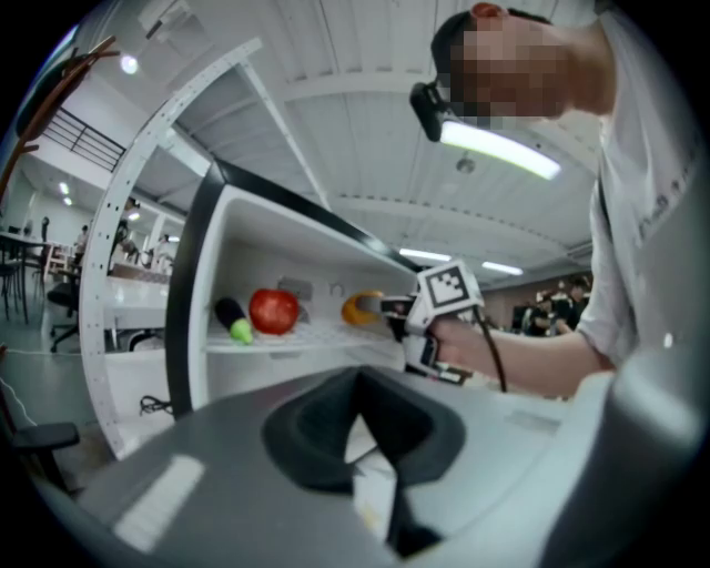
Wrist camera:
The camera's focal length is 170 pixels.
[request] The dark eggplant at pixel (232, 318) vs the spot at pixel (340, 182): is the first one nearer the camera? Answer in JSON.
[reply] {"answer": true}
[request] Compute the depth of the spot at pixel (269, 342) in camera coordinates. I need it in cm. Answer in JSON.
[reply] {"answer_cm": 20.1}
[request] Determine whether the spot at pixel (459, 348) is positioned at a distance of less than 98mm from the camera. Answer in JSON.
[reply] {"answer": false}
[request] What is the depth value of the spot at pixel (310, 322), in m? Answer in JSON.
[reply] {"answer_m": 0.410}
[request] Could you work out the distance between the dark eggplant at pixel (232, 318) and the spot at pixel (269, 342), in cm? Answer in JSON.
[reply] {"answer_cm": 6.4}
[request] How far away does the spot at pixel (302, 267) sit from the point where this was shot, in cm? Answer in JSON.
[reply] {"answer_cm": 39.3}
